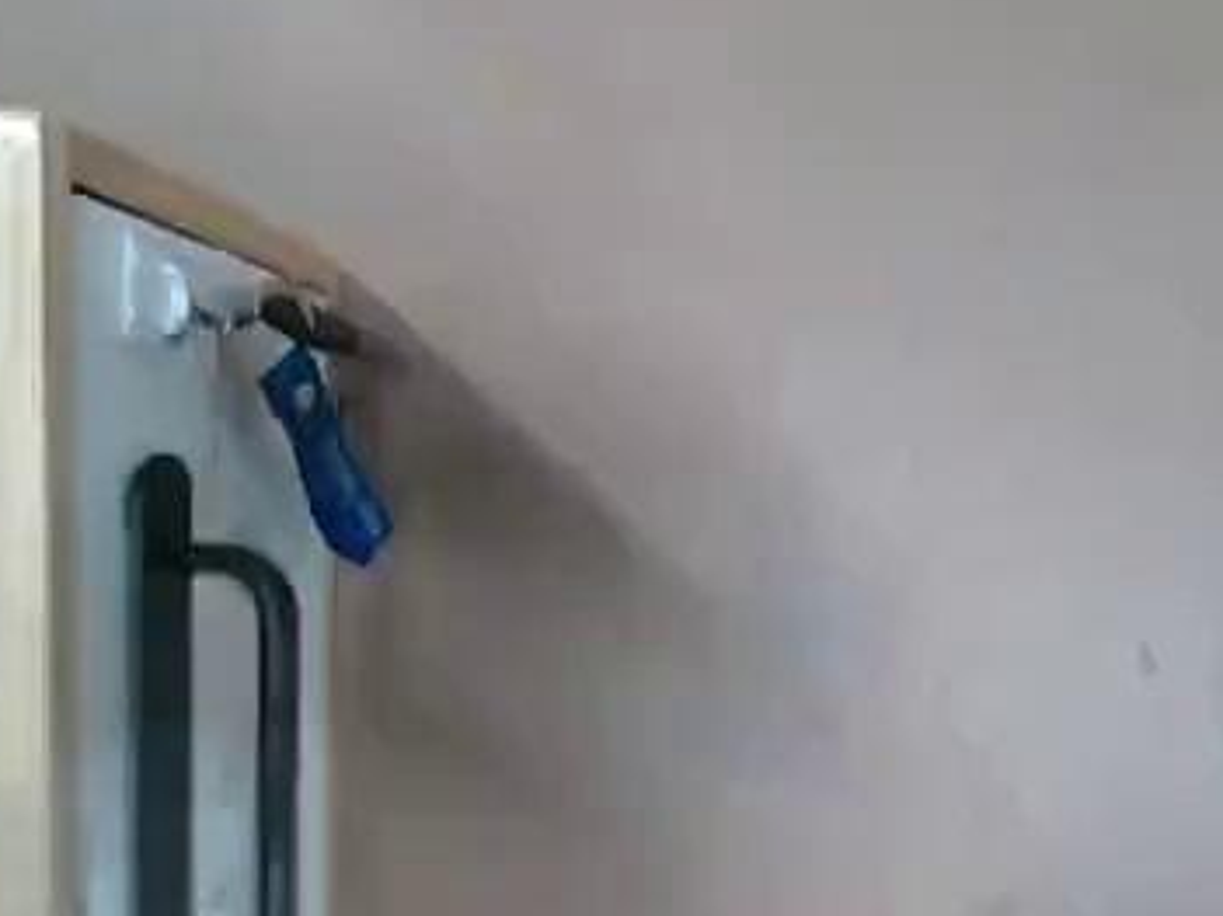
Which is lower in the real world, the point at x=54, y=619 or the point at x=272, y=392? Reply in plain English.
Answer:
The point at x=272, y=392 is lower.
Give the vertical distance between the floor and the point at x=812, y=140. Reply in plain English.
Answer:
Its height is 0.000 m.
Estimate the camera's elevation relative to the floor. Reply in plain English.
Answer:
The camera is at 0.459 m.
